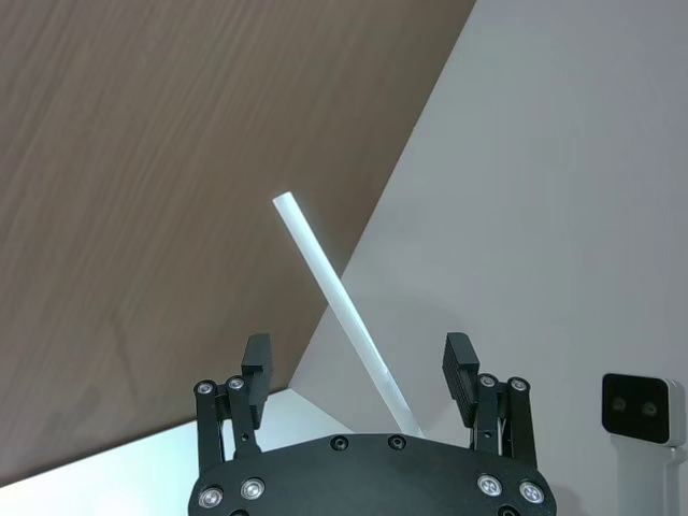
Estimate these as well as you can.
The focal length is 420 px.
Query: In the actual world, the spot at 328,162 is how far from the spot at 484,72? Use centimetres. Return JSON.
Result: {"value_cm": 26.5}
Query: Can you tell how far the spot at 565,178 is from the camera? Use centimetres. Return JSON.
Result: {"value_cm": 53.2}
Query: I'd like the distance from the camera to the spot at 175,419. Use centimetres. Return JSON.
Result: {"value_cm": 51.7}
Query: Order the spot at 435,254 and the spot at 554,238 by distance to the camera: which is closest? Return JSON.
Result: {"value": "spot at 554,238"}
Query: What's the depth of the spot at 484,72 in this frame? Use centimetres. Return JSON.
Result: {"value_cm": 59.3}
